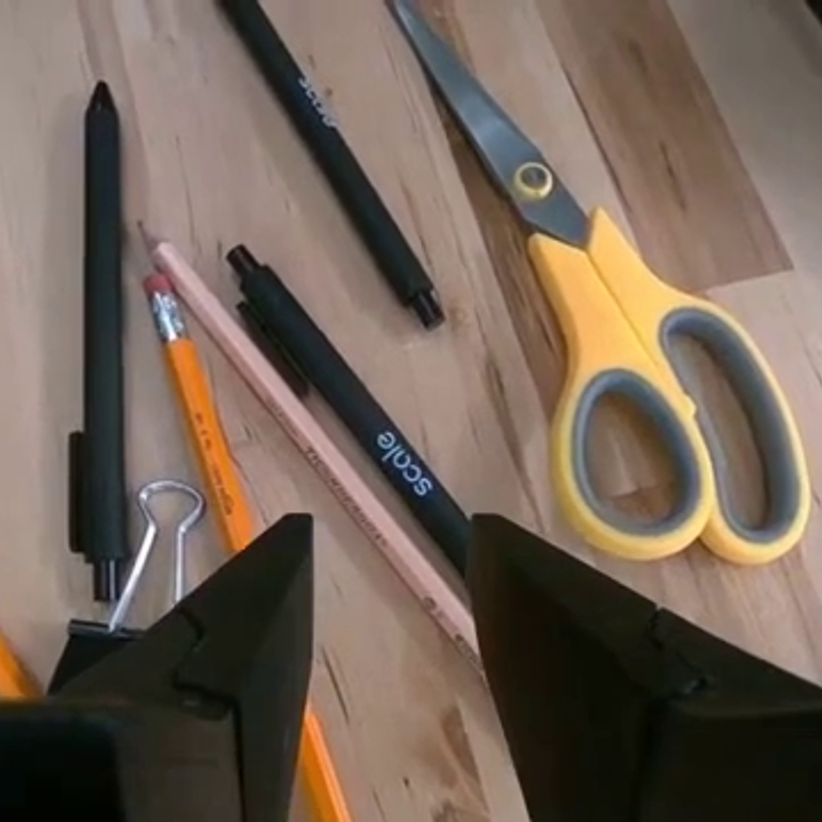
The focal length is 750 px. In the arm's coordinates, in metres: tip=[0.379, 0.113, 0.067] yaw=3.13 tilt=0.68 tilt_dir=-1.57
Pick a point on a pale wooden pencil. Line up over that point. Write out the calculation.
Pale wooden pencil: at (406, 559)
Spot straight below the gripper: (377, 590)
Gap right in the picture ≈ 0.007 m
Gap up in the picture ≈ 0.007 m
Picture right, in the arm's axes = (cos(yaw), sin(yaw)) = (cos(3.13), sin(3.13)) = (-1.000, 0.012)
Picture up, in the arm's axes = (-sin(yaw), cos(yaw)) = (-0.012, -1.000)
Move = gap right × picture right + gap up × picture up = 0.007 × (-1.000, 0.012) + 0.007 × (-0.012, -1.000) = (-0.007, -0.007) m
New position = tip + move = (0.379, 0.113) + (-0.007, -0.007) = (0.372, 0.106) m
Length of the move = √((-0.007)² + (-0.007)²) = 0.010 m
Lined up to begin with (within 0.02 m)? 0.010 < 0.02, so yes
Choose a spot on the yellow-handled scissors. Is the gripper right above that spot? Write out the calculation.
Yellow-handled scissors: at (626, 317)
Spot straight below the gripper: (377, 590)
Gap right in the picture ≈ 0.065 m
Gap up in the picture ≈ 0.068 m
Picture right, in the arm's axes = (cos(yaw), sin(yaw)) = (cos(3.13), sin(3.13)) = (-1.000, 0.012)
Picture up, in the arm's axes = (-sin(yaw), cos(yaw)) = (-0.012, -1.000)
Move = gap right × picture right + gap up × picture up = 0.065 × (-1.000, 0.012) + 0.068 × (-0.012, -1.000) = (-0.066, -0.067) m
New position = tip + move = (0.379, 0.113) + (-0.066, -0.067) = (0.313, 0.046) m
Length of the move = √((-0.066)² + (-0.067)²) = 0.094 m
Lined up (within 0.02 m)? 0.094 ≥ 0.02, so no
